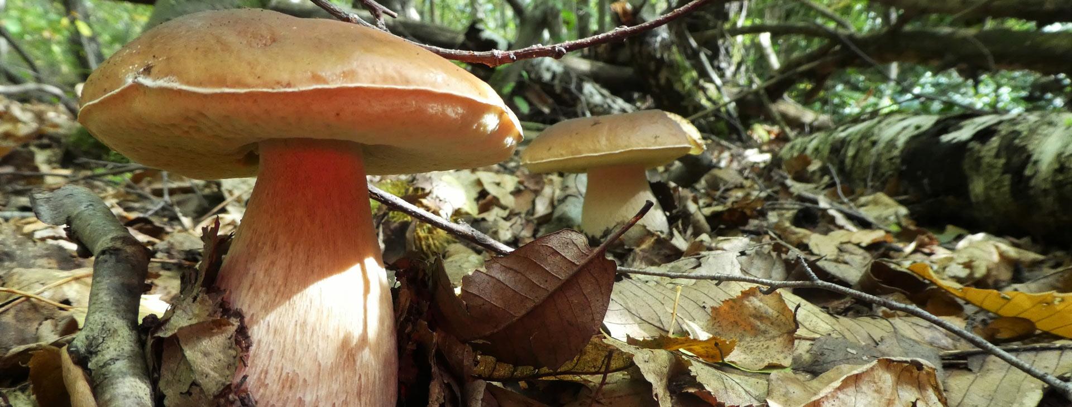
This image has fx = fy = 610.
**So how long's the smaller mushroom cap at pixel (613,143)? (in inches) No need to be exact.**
4 inches

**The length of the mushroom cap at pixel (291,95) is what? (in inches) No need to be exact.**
4 inches

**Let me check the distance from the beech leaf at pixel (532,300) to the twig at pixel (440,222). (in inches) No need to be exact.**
2 inches

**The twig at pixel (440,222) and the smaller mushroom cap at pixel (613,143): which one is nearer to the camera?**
the twig

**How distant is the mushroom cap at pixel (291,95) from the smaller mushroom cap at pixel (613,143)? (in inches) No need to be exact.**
8 inches

